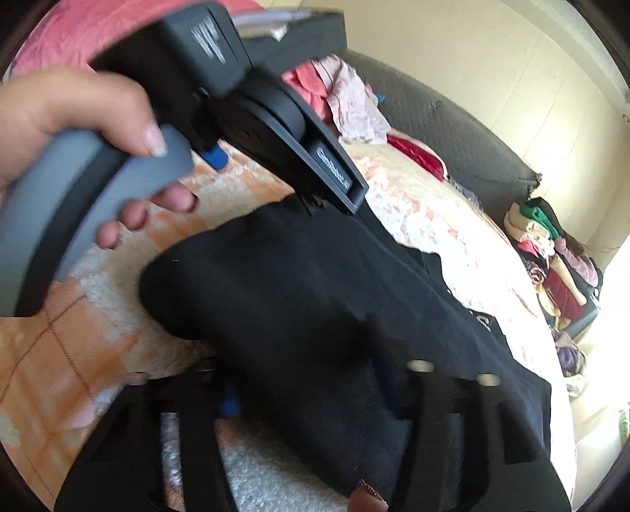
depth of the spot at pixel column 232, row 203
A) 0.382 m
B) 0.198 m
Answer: B
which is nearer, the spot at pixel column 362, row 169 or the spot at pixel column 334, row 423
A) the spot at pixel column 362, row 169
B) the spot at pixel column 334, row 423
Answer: B
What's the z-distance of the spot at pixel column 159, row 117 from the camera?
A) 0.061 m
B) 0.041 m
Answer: A
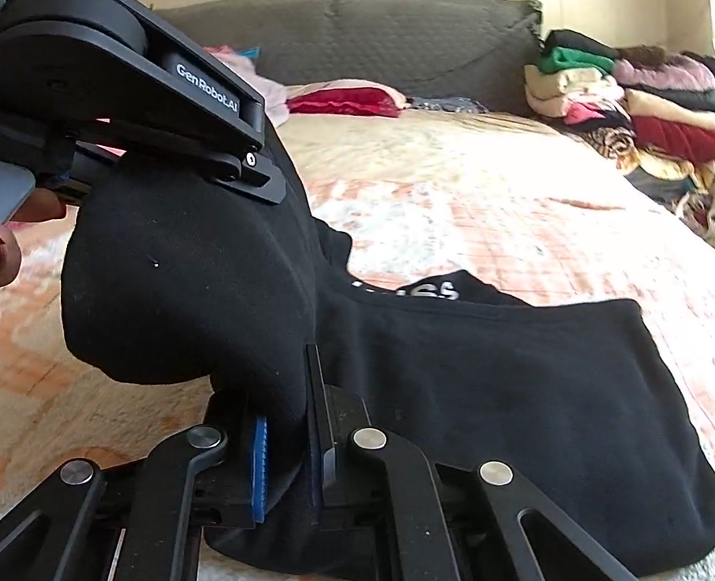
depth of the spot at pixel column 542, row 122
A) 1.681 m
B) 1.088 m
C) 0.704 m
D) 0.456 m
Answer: A
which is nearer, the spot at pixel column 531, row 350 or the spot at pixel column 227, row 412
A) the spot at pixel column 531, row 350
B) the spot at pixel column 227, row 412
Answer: B
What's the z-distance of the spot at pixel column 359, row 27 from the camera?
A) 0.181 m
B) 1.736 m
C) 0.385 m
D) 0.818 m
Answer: B
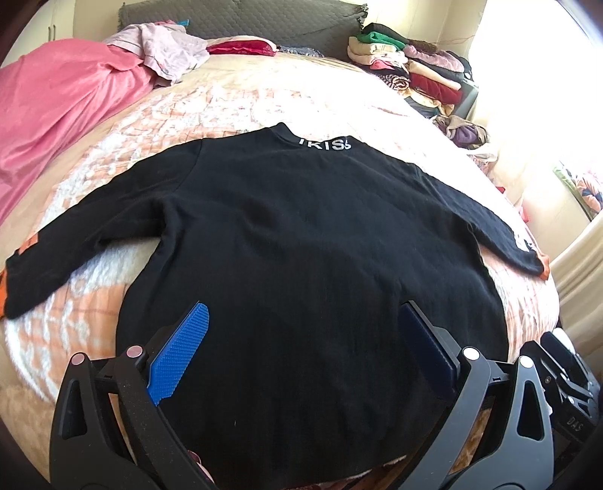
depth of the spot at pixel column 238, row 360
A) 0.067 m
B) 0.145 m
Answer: B
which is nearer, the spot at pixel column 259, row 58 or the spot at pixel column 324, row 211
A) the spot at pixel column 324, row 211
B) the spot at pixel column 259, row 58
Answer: A
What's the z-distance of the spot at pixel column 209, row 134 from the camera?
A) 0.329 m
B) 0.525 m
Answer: A
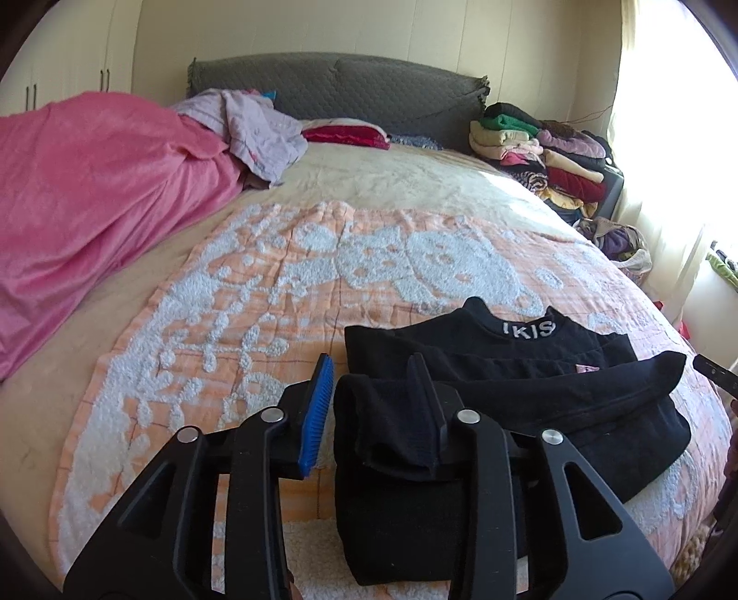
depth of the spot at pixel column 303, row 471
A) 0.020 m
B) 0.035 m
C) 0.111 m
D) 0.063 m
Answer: D
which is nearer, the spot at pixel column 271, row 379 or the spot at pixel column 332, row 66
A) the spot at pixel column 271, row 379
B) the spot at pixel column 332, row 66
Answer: A
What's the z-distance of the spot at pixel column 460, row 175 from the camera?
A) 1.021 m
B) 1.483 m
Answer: A
